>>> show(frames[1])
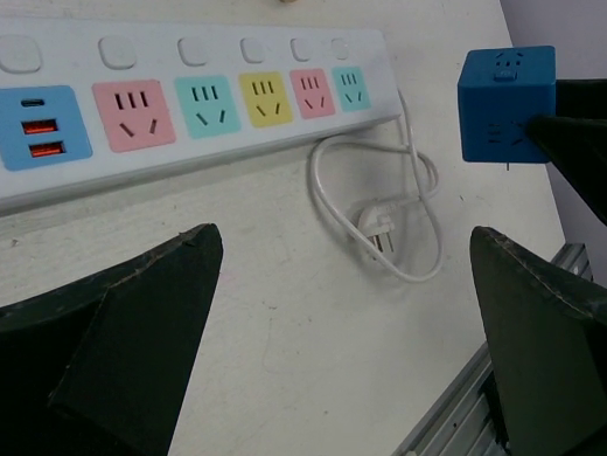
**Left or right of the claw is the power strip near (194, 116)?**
Left, I think.

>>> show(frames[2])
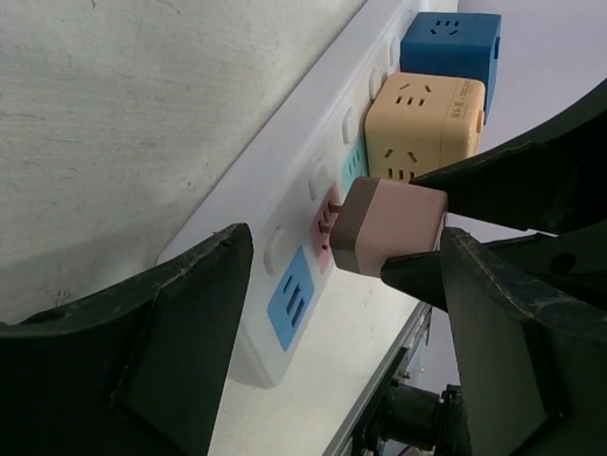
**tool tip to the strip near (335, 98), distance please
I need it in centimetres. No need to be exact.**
That's about 9 cm.

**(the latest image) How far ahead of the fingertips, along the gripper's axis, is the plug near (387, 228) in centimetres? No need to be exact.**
Approx. 3 cm.

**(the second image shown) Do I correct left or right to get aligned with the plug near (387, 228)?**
Easy: right.

